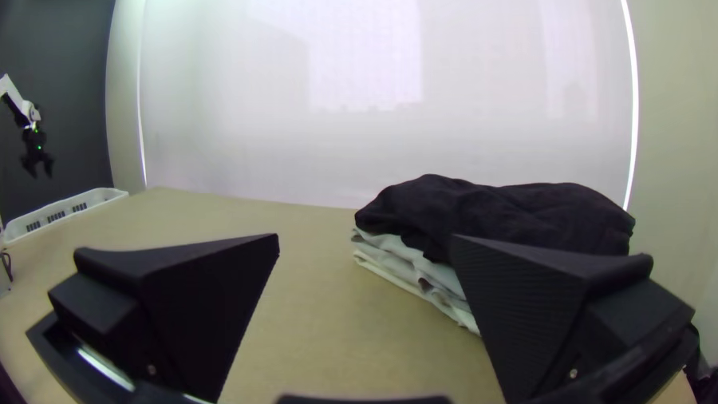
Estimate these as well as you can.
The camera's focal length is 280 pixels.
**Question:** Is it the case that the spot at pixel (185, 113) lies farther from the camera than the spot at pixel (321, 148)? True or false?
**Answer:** true

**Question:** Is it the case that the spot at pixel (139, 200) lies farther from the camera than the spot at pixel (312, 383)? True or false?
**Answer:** true

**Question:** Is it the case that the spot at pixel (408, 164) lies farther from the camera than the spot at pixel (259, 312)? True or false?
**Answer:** true

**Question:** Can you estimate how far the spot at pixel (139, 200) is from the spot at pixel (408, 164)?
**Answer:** Straight line: 0.809 metres.

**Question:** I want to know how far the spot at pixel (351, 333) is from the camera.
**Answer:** Maybe 0.255 metres.

